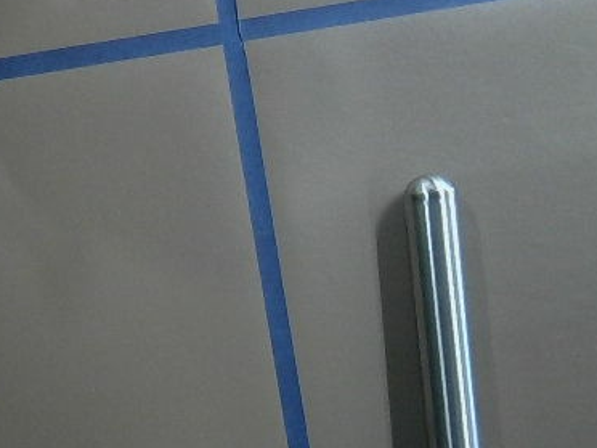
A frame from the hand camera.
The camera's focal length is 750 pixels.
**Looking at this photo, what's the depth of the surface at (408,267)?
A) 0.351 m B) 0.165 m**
A)

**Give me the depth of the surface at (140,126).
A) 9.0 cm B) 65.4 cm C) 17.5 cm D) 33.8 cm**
D)

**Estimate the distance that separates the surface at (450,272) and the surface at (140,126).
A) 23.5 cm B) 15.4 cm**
B)

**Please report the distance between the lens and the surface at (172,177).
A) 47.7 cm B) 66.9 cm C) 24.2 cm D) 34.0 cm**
D)

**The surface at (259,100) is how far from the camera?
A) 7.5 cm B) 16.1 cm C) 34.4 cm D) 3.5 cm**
C)

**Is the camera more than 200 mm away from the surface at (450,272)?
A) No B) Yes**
B)

